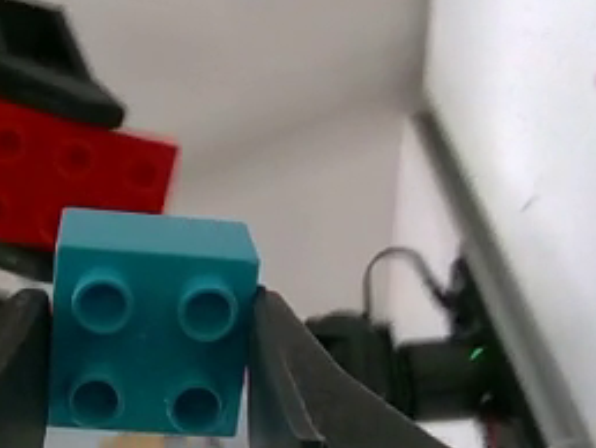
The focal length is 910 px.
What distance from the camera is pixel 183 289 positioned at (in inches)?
5.38

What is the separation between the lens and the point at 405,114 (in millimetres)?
897

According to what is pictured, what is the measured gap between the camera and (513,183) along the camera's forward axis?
25.21 inches

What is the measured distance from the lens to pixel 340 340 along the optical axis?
2.158 feet

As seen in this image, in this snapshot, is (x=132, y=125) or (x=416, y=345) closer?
(x=416, y=345)

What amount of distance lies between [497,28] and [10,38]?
45.8cm

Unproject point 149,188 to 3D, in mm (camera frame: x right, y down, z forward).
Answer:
(-35, -9, 212)

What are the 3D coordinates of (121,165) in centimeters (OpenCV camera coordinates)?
(-4.2, -1.4, 21.0)

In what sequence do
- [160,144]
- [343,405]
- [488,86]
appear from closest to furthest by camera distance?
[343,405] < [160,144] < [488,86]

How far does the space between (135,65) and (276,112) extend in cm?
14.4

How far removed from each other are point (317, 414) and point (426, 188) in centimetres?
75.7

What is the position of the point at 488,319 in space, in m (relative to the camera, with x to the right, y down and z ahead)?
(0.135, 0.068, 0.675)

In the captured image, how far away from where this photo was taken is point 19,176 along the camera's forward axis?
0.201m

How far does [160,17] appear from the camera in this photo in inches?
31.42

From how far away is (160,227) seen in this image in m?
0.146

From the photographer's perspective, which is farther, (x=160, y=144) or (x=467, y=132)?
(x=467, y=132)

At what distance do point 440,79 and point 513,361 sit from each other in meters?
0.282

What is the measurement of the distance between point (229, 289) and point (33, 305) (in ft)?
0.095

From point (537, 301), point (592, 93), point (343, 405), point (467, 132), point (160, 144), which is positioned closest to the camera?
point (343, 405)

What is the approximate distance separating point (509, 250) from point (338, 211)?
1.052 ft

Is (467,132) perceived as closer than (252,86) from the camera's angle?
Yes

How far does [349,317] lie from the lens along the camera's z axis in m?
0.674

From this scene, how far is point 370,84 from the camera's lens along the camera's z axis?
87.1 centimetres
